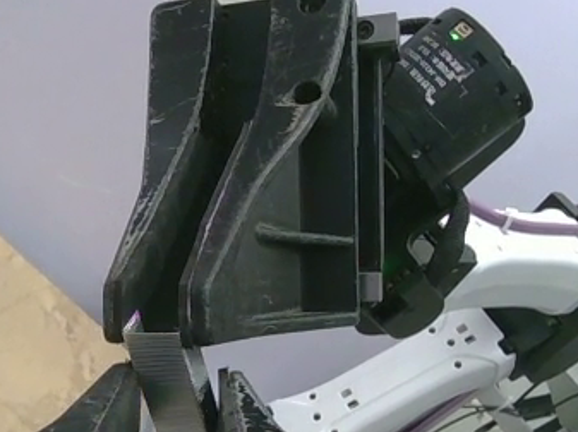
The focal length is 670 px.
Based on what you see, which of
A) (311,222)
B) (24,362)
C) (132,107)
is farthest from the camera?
(132,107)

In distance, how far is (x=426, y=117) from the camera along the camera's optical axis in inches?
10.88

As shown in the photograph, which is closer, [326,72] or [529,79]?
[326,72]

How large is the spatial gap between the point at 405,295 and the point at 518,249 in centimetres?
13.3

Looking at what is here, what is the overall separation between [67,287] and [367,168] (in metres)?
0.626

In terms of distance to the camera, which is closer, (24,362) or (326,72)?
(326,72)

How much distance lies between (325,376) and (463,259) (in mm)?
522

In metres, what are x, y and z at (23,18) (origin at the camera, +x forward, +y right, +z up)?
(0.671, -0.270, 0.201)

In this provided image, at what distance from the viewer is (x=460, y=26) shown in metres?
0.279

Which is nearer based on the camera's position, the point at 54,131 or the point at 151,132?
the point at 151,132

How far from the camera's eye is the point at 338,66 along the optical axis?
0.659 ft

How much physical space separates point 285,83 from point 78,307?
0.619m

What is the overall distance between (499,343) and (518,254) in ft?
0.430

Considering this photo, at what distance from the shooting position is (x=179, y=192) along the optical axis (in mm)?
164

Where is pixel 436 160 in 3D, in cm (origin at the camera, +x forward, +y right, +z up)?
(28.3, 5.9, 2.2)

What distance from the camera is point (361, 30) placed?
0.707ft

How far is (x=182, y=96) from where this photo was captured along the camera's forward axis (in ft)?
0.623

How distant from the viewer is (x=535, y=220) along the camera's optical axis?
1.480 ft

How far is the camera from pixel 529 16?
28.16 inches

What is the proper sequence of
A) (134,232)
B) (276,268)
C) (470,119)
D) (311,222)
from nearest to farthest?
(134,232)
(276,268)
(311,222)
(470,119)

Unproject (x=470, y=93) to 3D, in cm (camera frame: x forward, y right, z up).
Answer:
(27.6, 7.0, 4.7)

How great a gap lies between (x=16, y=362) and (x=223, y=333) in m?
0.507

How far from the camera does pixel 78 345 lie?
0.680m
